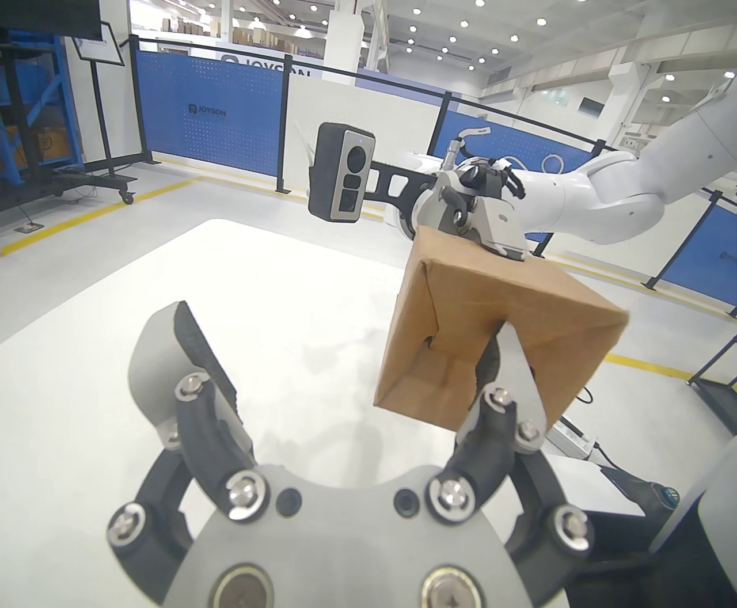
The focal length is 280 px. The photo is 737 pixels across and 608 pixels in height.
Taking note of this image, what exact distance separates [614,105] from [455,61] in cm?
275.1

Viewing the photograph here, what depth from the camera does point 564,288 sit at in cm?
11.5

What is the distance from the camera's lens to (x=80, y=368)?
27.0 centimetres

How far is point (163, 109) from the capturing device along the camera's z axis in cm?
263.1

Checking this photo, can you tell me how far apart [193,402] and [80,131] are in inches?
133.84

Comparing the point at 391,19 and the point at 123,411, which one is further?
the point at 391,19

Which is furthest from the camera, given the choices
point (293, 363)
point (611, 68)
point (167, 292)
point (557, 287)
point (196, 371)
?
point (611, 68)

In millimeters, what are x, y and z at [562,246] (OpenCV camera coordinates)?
(2362, -702, 2998)

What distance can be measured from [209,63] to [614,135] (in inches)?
197.89

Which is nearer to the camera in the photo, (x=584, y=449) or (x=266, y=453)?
(x=266, y=453)

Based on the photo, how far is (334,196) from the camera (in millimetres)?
203

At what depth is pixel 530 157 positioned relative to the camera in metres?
2.462

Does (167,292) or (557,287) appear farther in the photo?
(167,292)

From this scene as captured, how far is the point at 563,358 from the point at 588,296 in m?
0.029

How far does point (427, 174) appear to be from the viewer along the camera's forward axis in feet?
0.853

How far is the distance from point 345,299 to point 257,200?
258.1 centimetres

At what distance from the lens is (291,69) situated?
7.844ft

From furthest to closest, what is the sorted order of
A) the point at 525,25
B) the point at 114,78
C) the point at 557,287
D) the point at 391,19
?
the point at 391,19 → the point at 525,25 → the point at 114,78 → the point at 557,287

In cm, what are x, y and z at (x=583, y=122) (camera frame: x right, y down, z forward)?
(364.3, -294.4, 403.1)

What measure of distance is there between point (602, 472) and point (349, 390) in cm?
71.5

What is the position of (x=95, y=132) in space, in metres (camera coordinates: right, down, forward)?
(-2.269, -1.569, 2.239)

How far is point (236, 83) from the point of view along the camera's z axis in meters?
2.445

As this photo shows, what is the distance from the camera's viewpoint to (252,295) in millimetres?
437
